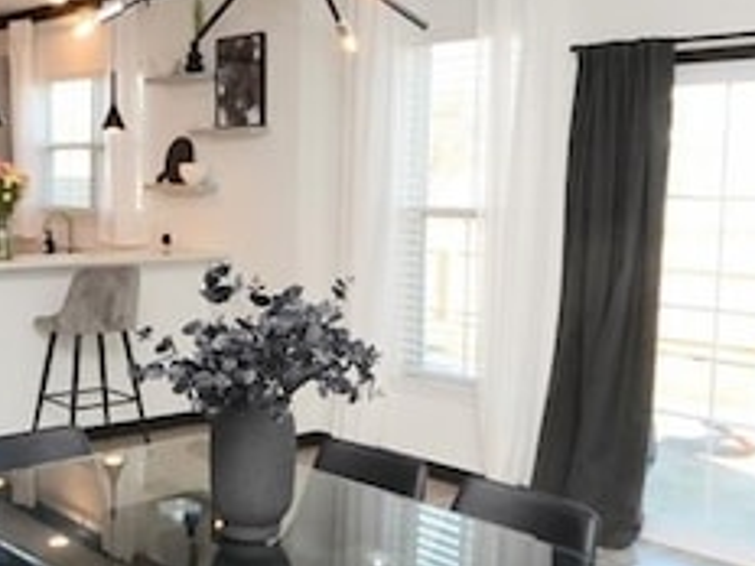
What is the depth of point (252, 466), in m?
2.615
